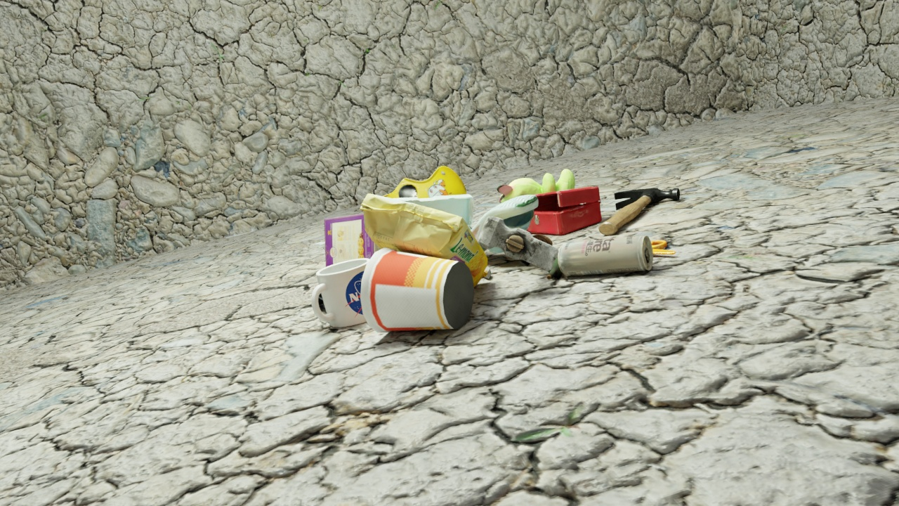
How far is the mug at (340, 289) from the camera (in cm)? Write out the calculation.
Edges: (340, 262), (340, 328)
Actual size ≈ 10.8 cm
Apparent size = 328 - 262 = 66 px
Focal length ≈ 640 px
Distance = focal length × actual size / apparent size = 640 × 10.8 / 66 = 104.7 cm
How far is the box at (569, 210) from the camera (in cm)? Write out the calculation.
Edges: (528, 228), (601, 217)
Actual size ≈ 16.5 cm
Apparent size = √((601 - 528)² + (228 - 217)²) = 74 px
Distance = focal length × actual size / apparent size = 640 × 16.5 / 74 = 142.7 cm
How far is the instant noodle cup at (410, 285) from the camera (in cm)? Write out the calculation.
Edges: (360, 290), (473, 290)
Actual size ≈ 16.0 cm
Apparent size = 473 - 360 = 113 px
Distance = focal length × actual size / apparent size = 640 × 16.0 / 113 = 90.6 cm
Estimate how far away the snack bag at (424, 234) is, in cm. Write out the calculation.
Edges: (361, 208), (487, 256)
Actual size ≈ 21.5 cm
Apparent size = √((487 - 361)² + (256 - 208)²) = 135 px
Distance = focal length × actual size / apparent size = 640 × 21.5 / 135 = 101.9 cm
